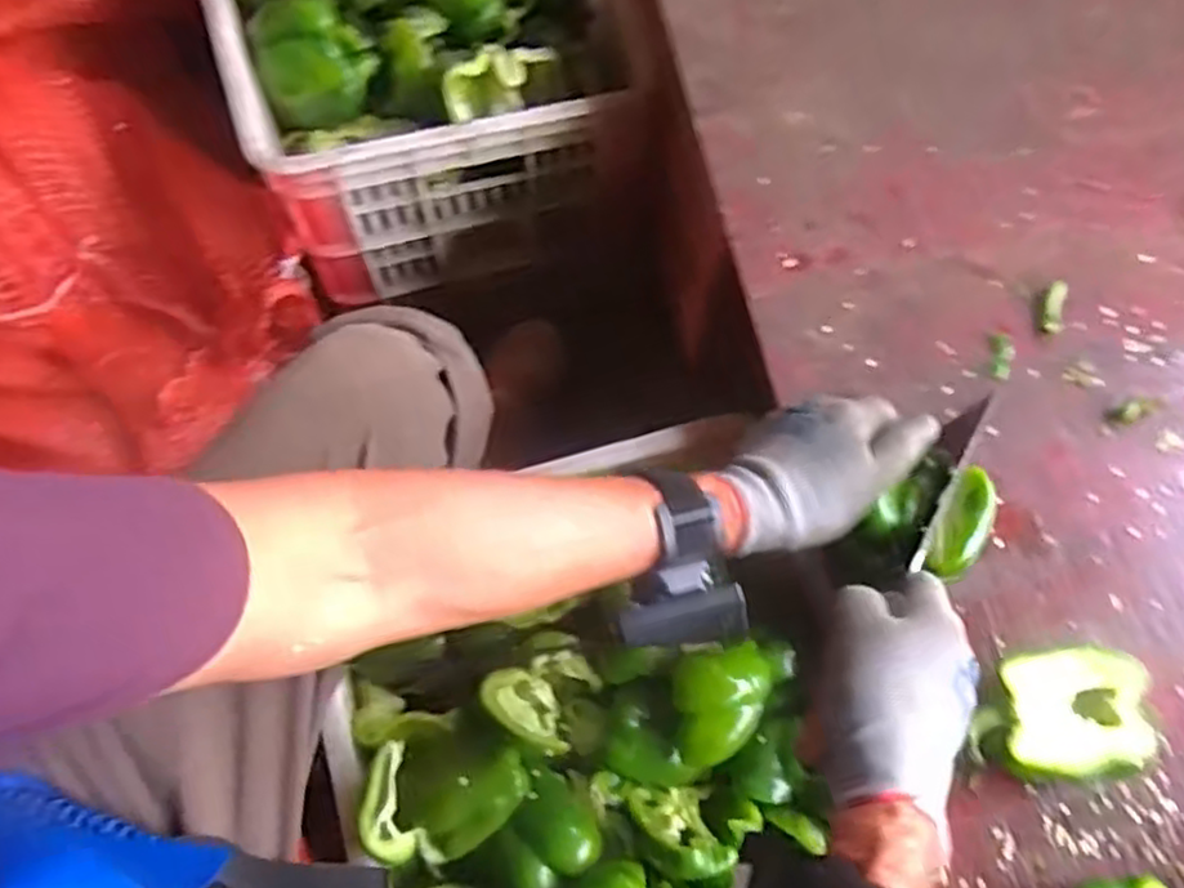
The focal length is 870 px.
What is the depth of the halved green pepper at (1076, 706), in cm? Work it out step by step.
Edge pixels: (971, 735), (1160, 736)
Actual span ≈ 11.0 cm
Apparent span = √((1160 - 971)² + (736 - 735)²) = 189 px
Distance from the camera = focal length × actual span / apparent span = 870 × 11.0 / 189 = 50.6 cm
